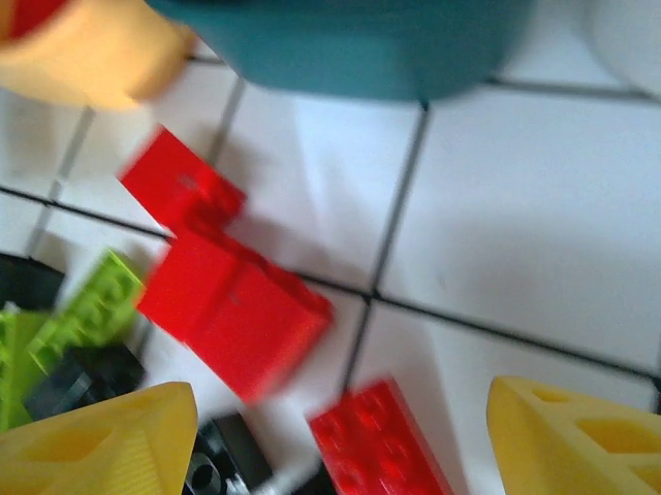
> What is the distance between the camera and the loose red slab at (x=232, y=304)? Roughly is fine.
6 in
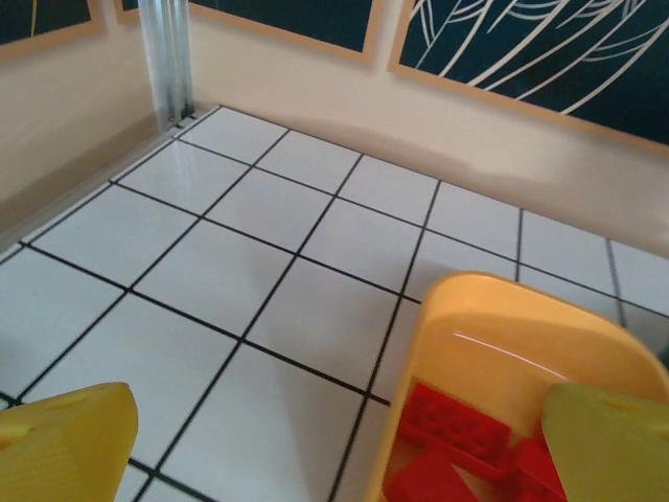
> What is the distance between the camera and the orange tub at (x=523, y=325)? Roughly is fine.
12 in
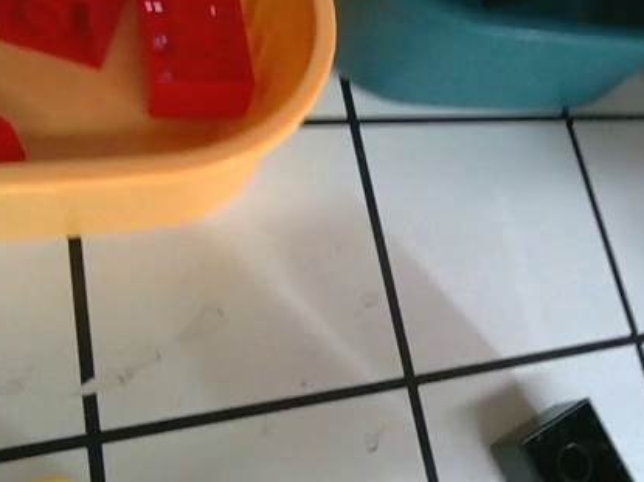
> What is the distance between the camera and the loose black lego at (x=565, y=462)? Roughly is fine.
7 in
